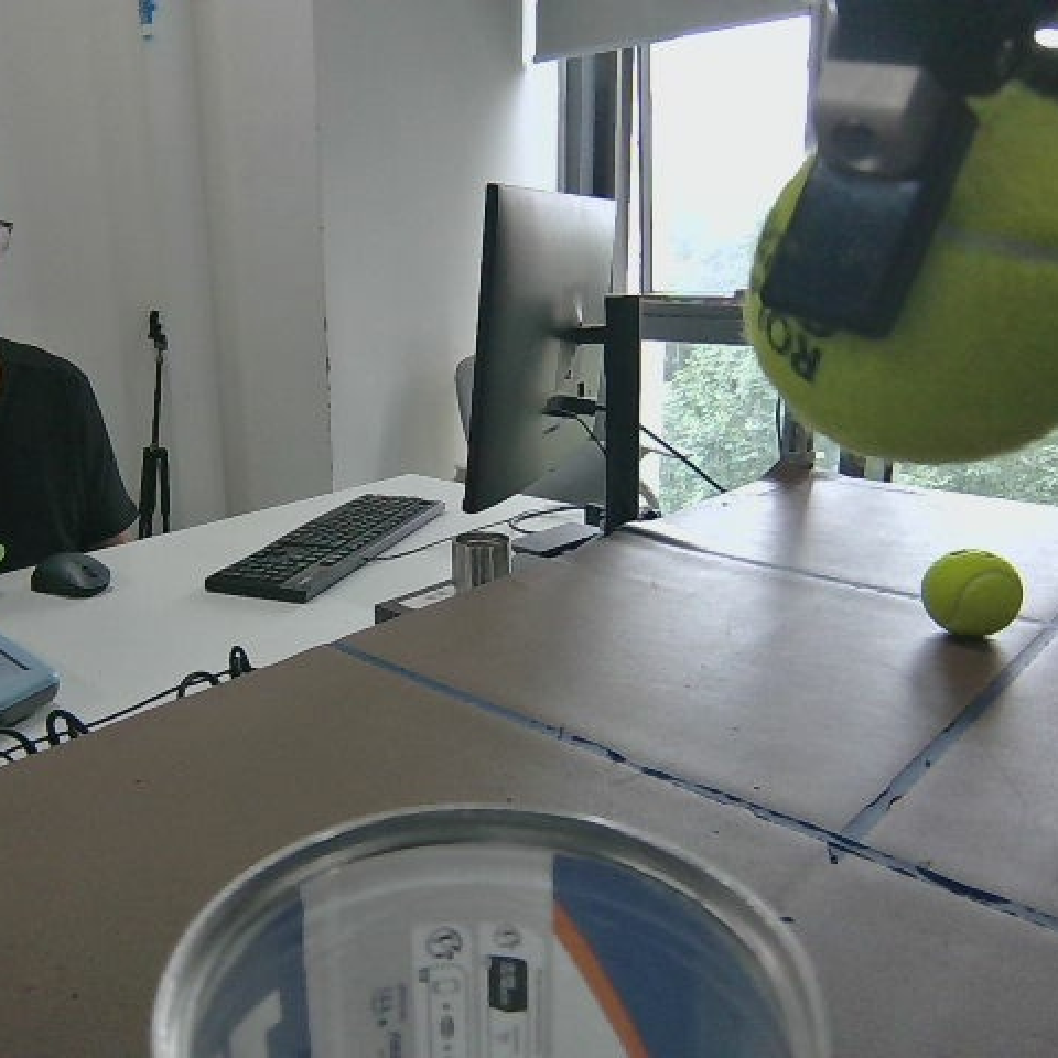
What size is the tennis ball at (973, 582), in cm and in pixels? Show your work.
Actual size ≈ 6.4 cm
Endpoints: (973, 549), (973, 635)
Apparent size = 635 − 549 = 86 px
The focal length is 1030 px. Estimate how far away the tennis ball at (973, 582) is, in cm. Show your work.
Distance from the camera = focal length × actual size ÷ apparent size = 1030 × 6.4 ÷ 86 = 76.7 cm
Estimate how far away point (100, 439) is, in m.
1.482
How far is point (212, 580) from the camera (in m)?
1.222
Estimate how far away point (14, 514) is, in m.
1.361
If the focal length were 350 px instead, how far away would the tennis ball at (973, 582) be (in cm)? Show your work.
Distance from the camera = focal length × actual size ÷ apparent size = 350 × 6.4 ÷ 86 = 26.0 cm
